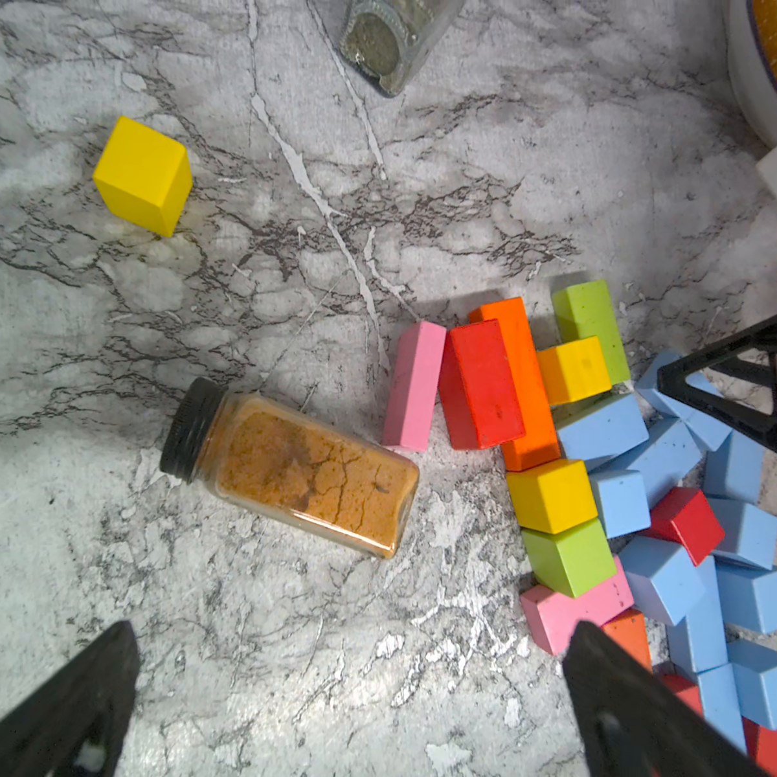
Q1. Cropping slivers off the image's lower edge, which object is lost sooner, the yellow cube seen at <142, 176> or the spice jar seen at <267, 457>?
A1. the spice jar

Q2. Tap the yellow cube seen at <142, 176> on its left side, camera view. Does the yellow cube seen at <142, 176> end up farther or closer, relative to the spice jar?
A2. closer

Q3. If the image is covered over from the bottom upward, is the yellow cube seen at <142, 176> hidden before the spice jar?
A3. no

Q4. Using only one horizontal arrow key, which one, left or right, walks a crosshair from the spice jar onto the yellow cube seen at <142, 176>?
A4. left

